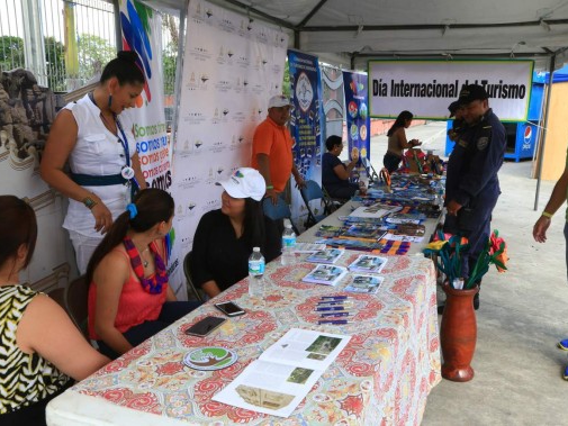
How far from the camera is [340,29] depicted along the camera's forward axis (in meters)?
4.99

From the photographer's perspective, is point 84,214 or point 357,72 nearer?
point 84,214

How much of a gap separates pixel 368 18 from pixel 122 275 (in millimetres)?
3811

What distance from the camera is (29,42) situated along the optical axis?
7.40 ft

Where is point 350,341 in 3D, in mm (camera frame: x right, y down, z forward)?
(211, 406, 1599)

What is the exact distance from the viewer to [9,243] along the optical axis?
4.46 ft

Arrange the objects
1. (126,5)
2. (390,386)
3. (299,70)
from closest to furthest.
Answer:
(390,386)
(126,5)
(299,70)

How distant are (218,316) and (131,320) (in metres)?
0.47

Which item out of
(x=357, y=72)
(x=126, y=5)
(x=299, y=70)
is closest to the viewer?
(x=126, y=5)

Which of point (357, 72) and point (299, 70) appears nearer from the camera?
point (299, 70)

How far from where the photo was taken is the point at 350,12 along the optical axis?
471 centimetres

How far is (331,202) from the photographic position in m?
5.66

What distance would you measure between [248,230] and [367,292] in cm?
75

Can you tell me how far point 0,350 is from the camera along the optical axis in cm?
130

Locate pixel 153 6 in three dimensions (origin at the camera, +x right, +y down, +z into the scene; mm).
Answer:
(-801, -1273, 3141)

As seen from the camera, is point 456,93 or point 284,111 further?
point 456,93

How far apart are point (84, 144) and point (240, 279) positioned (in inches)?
37.8

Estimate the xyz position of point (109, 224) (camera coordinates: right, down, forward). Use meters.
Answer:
(-0.78, 0.05, 2.30)

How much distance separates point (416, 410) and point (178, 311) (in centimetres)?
110

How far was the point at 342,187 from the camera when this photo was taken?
574 cm

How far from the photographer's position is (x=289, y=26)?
4926 mm

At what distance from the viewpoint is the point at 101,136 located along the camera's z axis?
236 centimetres

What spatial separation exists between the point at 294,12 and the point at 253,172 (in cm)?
257
